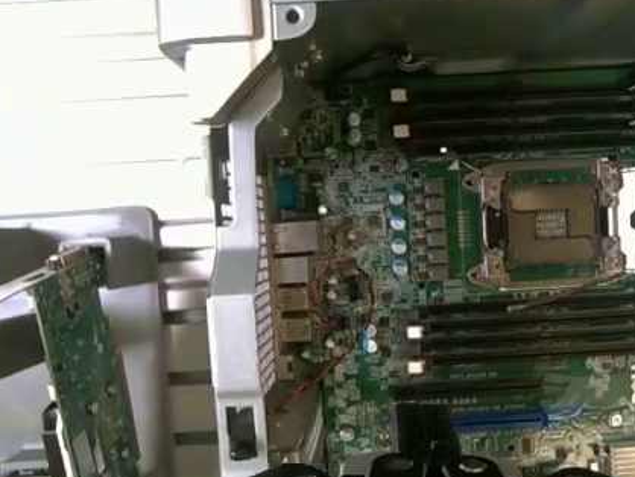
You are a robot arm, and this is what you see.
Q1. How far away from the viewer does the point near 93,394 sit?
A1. That's 0.326 m.

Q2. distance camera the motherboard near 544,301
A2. Its depth is about 0.343 m.

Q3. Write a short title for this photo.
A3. Inside an open computer case

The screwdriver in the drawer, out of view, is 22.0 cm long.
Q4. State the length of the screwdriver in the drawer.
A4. 22.0 cm

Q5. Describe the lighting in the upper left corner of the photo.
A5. Very bright and overexposed

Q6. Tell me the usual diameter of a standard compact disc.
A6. A standard compact disc is 12 cm in diameter.

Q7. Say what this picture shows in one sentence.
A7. An open computer case with a green motherboard inside is seen from above, with a separate green circuit board to its left.

